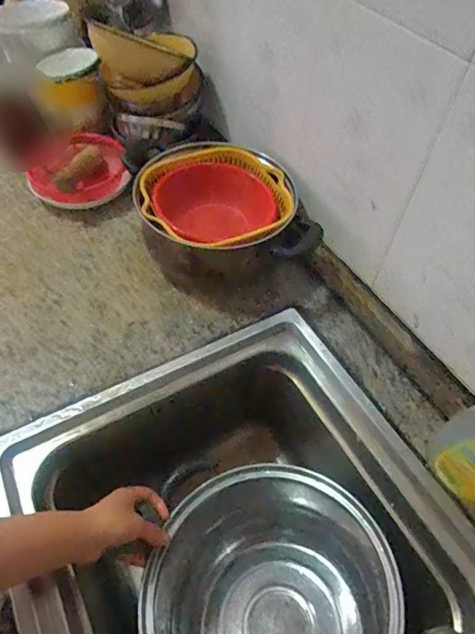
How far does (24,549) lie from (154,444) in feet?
0.789

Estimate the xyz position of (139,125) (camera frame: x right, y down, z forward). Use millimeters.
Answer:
(-172, -335, 760)

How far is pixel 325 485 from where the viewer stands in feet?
1.834

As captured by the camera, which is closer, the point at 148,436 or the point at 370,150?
the point at 370,150

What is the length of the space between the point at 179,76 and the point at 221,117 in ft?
0.459

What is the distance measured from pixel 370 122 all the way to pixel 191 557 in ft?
1.987

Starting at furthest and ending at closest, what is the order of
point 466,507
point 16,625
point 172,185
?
point 172,185, point 466,507, point 16,625

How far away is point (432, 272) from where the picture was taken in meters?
0.516

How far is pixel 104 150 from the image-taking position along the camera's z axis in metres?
0.806

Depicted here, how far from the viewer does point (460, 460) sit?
45.4 cm

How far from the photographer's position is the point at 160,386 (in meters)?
0.579

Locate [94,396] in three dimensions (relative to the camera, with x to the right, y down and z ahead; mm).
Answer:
(-183, 102, 557)

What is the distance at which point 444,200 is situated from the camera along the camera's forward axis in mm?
461

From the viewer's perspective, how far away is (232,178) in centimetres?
68.6

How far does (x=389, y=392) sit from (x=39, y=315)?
51.4cm

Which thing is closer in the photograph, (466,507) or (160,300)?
(466,507)

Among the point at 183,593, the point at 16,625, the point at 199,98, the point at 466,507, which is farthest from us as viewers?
the point at 199,98

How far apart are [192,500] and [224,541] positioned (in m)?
0.101

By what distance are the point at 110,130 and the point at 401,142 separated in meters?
0.549

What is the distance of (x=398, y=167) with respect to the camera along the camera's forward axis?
498 millimetres

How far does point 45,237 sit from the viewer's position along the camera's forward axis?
75.0cm

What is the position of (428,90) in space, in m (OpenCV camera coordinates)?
(0.189, -0.223, 0.429)
